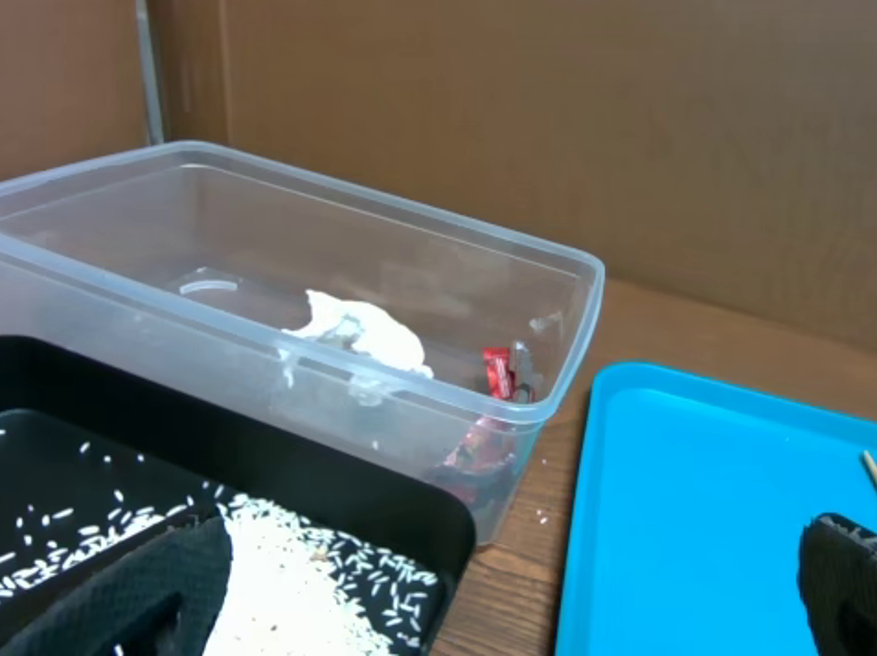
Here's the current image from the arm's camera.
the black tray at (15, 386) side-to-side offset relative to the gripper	left by 25.8 cm
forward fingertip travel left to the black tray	18.7 cm
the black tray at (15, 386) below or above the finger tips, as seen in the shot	above
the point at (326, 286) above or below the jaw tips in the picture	above
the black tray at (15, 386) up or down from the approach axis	down
